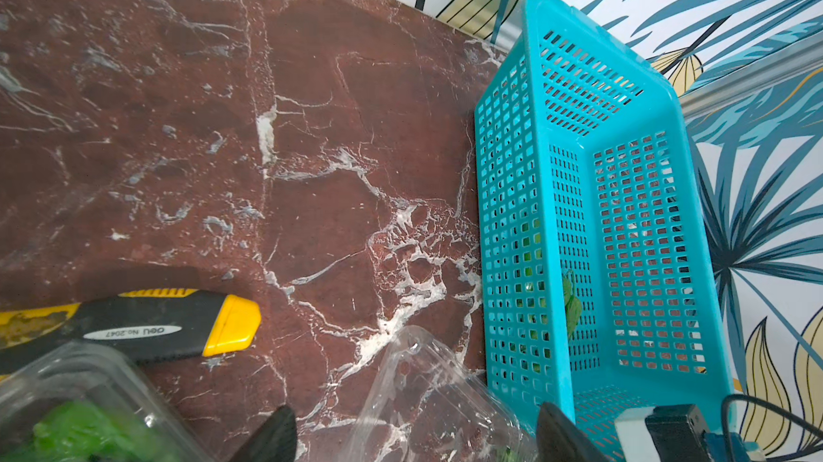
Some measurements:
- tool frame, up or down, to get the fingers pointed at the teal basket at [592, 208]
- down
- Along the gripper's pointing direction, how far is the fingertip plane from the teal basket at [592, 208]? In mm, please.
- 329 mm
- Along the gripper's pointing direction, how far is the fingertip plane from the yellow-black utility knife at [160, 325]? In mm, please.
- 67 mm
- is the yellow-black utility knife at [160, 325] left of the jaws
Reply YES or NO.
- YES
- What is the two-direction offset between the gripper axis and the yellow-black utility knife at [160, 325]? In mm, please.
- left by 132 mm, down by 26 mm
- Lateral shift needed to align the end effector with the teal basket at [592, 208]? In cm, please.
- right by 23.4 cm
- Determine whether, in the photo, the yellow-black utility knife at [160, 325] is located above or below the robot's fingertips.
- above
